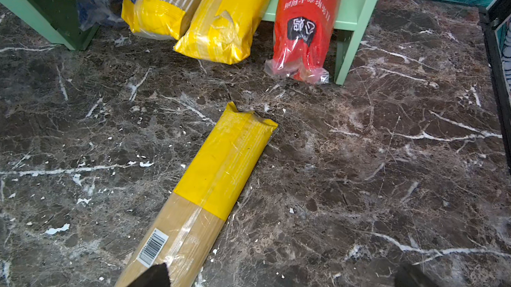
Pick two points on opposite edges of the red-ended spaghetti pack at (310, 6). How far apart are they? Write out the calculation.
Real size ~ 7.0 cm
Endpoints: (278, 1), (337, 11)
Apparent size = sqrt((337 - 278)**2 + (11 - 1)**2) = 60 px
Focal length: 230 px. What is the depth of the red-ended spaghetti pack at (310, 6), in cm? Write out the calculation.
Distance from the camera = focal length * real size / apparent size = 230 * 7.0 / 60 = 26.8 cm
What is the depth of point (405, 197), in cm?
33.4
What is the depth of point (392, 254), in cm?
30.5
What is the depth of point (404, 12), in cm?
48.3
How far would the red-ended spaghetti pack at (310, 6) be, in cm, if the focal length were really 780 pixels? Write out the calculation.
Distance from the camera = focal length * real size / apparent size = 780 * 7.0 / 60 = 91.0 cm
